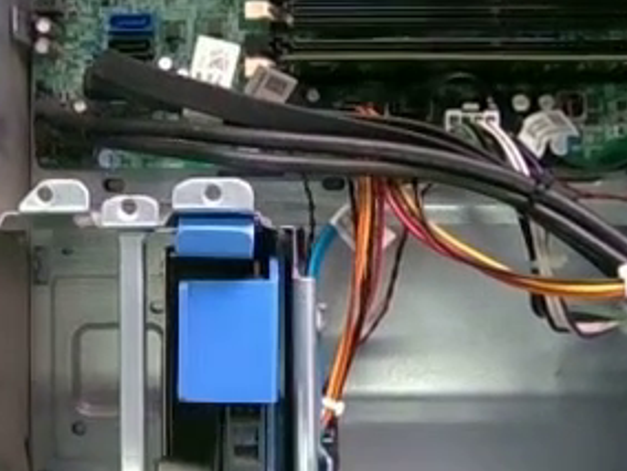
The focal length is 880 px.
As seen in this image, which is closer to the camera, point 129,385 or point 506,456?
point 129,385

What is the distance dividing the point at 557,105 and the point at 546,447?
13.2 centimetres

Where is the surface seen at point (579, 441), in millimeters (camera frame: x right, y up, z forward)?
(103, -80, 348)

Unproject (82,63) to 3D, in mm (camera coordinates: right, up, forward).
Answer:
(-86, 64, 320)

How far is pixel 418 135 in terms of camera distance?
266 millimetres

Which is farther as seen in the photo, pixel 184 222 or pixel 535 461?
pixel 535 461

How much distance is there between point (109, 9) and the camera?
32.0cm

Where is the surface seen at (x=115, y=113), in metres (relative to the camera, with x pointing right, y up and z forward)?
(-0.065, 0.040, 0.284)

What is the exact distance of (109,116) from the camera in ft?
0.92

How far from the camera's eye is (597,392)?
1.143 feet

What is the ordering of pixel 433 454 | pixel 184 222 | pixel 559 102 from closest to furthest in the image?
pixel 184 222 < pixel 559 102 < pixel 433 454

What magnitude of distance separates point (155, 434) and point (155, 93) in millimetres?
109

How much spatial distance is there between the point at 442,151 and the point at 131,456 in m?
0.13

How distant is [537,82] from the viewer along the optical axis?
32.1 cm

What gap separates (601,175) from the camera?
0.33 meters

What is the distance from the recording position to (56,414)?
1.096 ft

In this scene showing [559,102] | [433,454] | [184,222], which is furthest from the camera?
[433,454]

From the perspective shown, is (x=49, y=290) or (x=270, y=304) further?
(x=49, y=290)

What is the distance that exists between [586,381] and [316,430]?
0.18 metres

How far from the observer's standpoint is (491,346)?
13.62 inches

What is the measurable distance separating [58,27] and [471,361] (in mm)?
202

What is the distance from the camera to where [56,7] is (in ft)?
1.03

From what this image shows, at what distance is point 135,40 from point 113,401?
13.8cm
